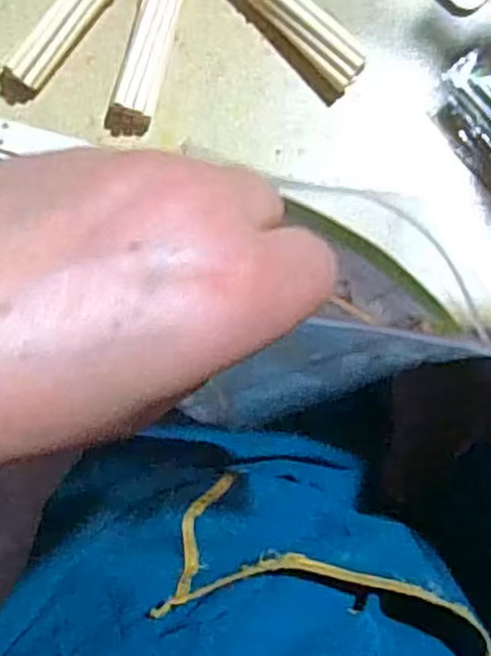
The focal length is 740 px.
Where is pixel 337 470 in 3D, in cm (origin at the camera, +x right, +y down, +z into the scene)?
(6.7, 10.4, 54.8)

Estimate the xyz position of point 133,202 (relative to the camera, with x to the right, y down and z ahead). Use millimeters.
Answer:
(-27, -30, 174)

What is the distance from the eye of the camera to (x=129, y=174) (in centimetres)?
17.9

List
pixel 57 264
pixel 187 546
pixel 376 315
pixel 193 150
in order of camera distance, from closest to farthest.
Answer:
1. pixel 57 264
2. pixel 376 315
3. pixel 193 150
4. pixel 187 546

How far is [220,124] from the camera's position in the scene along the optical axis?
36.5 centimetres

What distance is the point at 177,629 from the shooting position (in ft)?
1.31

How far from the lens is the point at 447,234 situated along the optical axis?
0.36 metres

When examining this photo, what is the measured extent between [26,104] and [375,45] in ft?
0.58

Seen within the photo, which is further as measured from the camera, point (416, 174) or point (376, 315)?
point (416, 174)

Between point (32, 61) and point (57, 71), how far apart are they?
0.054ft

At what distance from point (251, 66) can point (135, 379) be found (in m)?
0.24

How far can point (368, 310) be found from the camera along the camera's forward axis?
31.7 cm

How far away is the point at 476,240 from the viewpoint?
14.25 inches

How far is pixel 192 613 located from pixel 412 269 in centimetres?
23.8

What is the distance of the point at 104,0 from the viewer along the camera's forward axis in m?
0.36

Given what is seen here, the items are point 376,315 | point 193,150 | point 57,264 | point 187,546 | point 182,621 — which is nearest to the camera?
point 57,264

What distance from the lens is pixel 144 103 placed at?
0.35 m

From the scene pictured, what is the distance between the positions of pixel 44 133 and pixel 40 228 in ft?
0.69

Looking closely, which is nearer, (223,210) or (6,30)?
(223,210)

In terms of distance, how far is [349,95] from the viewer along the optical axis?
14.41 inches

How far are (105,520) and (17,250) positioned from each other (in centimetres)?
35.9

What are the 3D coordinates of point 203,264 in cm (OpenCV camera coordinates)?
(-1.0, -1.5, 17.0)

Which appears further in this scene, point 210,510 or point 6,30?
point 210,510
